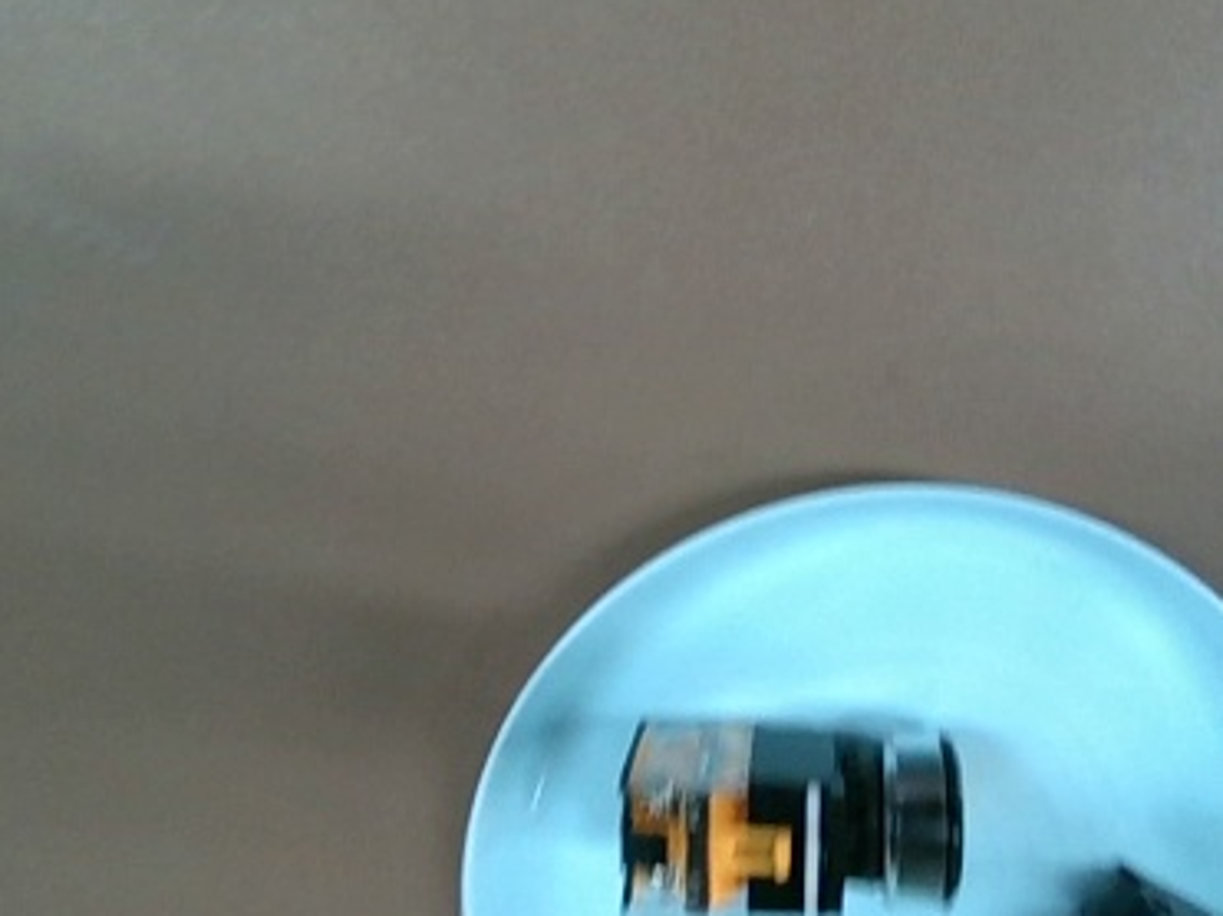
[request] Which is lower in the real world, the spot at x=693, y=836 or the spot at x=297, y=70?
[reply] the spot at x=297, y=70
